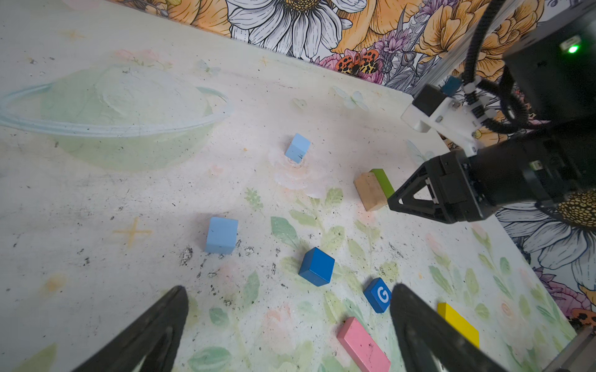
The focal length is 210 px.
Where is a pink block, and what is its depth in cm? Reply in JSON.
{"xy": [363, 349], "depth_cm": 24.0}
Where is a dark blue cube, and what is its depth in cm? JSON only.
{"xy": [315, 272], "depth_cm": 24.8}
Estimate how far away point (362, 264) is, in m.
0.315
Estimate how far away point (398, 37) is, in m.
0.626
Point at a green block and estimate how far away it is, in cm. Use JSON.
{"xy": [379, 173], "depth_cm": 39.6}
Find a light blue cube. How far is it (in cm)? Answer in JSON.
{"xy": [222, 233], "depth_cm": 22.9}
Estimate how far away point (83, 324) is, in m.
0.176
